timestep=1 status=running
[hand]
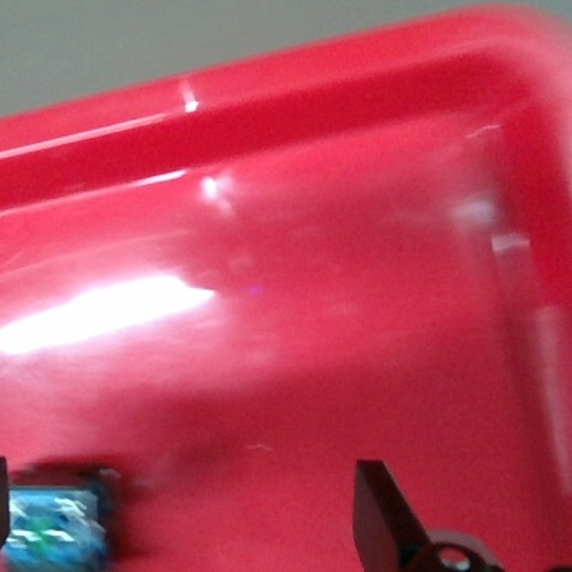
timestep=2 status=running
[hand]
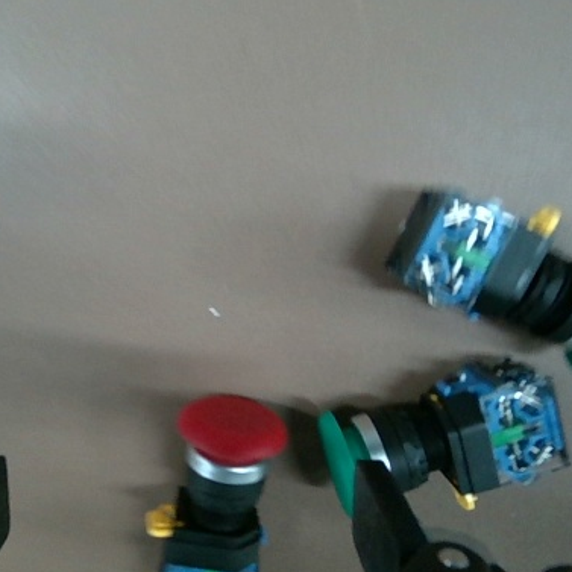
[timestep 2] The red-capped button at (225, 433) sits 39mm from the gripper's fingertips.
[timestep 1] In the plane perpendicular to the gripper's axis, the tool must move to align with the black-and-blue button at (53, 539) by 43mm to the left and 27mm down.
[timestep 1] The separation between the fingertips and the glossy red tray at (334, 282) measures 92mm.
